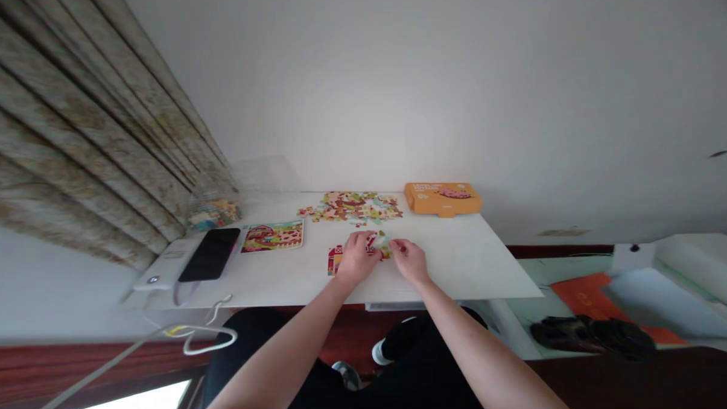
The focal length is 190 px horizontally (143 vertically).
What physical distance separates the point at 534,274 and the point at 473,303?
28.7cm

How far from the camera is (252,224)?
1.872 feet

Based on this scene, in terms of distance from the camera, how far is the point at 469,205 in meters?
0.626

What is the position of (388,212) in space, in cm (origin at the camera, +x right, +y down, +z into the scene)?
(8.5, 3.5, 62.3)

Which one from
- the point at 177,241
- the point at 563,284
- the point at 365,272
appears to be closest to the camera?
the point at 365,272

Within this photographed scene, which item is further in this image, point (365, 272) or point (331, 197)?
point (331, 197)

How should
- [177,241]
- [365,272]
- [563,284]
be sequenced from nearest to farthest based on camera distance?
[365,272], [177,241], [563,284]

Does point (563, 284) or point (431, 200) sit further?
point (563, 284)

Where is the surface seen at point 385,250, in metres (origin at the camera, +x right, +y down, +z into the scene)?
(0.060, 0.161, 0.504)

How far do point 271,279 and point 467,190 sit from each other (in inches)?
26.66

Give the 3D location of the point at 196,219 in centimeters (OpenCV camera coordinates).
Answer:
(-47.2, 5.5, 52.9)

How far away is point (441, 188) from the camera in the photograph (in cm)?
65.5

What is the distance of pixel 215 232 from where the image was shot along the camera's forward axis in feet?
1.621

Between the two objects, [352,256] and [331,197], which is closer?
[352,256]

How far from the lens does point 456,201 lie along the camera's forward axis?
0.624 meters

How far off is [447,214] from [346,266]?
1.343 ft

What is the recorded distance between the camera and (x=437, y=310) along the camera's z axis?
35.5cm

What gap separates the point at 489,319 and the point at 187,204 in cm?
110.2

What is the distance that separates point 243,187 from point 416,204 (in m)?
0.554

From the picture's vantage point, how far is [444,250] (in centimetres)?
52.2

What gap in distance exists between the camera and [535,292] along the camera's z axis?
442mm

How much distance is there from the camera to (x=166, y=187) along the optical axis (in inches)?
17.30

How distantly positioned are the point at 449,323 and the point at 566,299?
66.4cm
